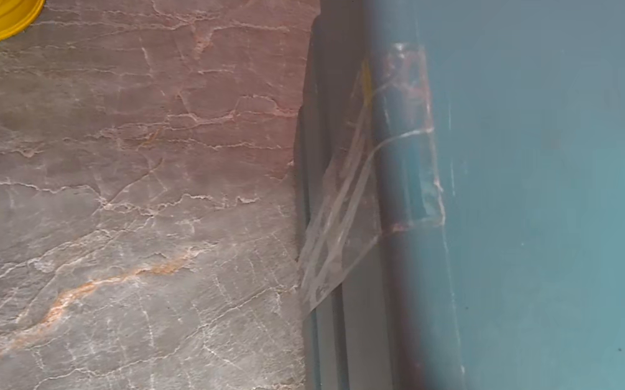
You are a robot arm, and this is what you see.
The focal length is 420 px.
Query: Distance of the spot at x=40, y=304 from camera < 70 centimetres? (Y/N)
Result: Y
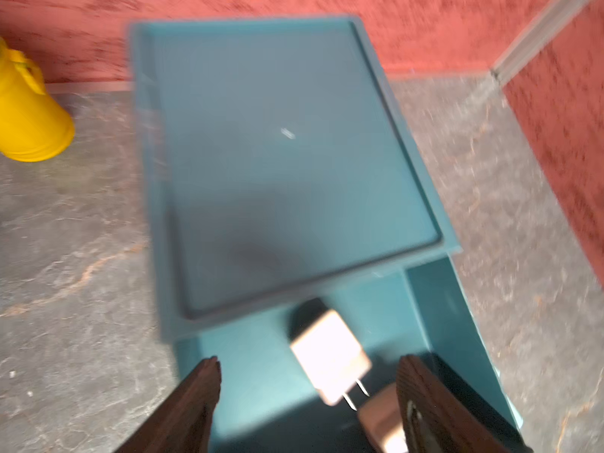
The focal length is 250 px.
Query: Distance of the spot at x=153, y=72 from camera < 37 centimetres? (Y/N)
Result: Y
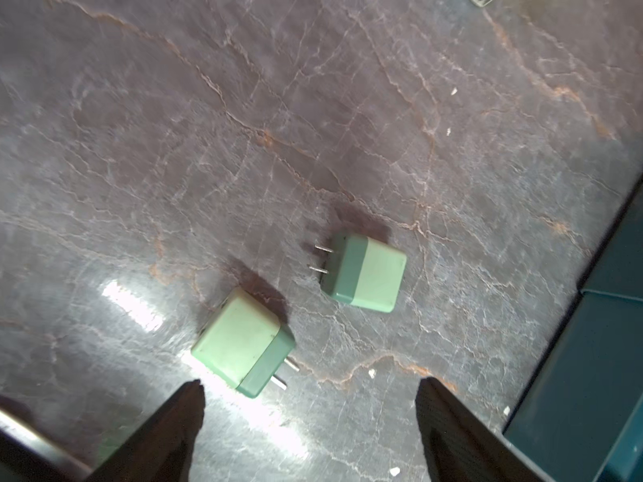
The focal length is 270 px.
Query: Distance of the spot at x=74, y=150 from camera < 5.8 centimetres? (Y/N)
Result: N
